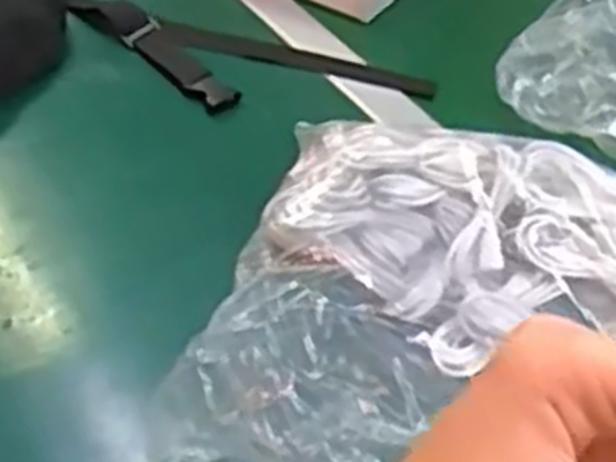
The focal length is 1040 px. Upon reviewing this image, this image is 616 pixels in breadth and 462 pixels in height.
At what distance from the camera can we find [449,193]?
65.8cm

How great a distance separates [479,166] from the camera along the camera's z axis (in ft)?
2.130

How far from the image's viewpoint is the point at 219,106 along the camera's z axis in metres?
0.803

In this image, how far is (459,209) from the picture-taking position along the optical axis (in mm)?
665

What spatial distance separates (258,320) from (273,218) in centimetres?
10.4

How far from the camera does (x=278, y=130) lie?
2.567ft

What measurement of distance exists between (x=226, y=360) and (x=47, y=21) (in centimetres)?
42.4

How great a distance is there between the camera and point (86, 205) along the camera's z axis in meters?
0.705

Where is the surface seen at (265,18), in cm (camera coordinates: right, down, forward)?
(-3.9, -19.4, 93.9)

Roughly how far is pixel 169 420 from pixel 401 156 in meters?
0.216

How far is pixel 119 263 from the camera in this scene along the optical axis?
2.215ft

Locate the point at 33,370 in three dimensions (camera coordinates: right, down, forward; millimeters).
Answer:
(-162, 82, 609)

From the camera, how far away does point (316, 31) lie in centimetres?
93.3

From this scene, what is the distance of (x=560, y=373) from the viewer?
246mm

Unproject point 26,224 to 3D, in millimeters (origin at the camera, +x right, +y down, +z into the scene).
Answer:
(-190, -4, 690)
